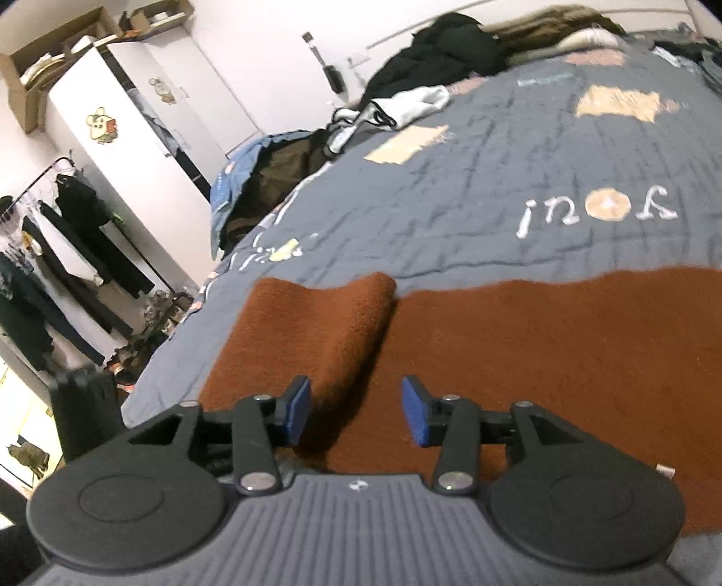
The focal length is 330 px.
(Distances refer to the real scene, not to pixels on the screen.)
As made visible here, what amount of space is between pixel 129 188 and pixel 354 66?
143.7cm

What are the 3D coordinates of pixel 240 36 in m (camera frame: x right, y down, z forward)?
(-0.766, -1.767, 1.598)

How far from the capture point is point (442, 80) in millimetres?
1016

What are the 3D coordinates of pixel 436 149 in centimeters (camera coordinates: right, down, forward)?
(16.3, -31.5, 62.4)

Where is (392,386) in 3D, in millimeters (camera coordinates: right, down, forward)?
(29, 66, 261)

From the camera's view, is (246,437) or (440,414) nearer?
(246,437)

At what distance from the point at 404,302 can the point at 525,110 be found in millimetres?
583

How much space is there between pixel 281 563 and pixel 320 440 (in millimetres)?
231

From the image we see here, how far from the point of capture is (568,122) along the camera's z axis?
1.483ft

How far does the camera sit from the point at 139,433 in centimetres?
6.7

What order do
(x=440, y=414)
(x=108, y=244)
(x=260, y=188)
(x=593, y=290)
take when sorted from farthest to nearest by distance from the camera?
(x=108, y=244)
(x=260, y=188)
(x=593, y=290)
(x=440, y=414)

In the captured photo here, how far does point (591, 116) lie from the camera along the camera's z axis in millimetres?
429

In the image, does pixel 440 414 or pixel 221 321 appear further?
pixel 221 321

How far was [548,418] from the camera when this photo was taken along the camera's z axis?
3.04 inches

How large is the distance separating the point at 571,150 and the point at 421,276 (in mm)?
320

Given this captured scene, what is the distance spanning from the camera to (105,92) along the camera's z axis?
1182mm

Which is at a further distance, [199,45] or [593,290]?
[199,45]

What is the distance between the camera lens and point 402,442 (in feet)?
0.728

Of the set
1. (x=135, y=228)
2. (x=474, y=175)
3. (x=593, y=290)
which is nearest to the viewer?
(x=593, y=290)

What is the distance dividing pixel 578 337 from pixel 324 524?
0.224 m

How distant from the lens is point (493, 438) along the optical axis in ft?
0.279

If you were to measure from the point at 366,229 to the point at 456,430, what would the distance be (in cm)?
45.8

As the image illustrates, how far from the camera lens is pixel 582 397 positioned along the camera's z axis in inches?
6.69
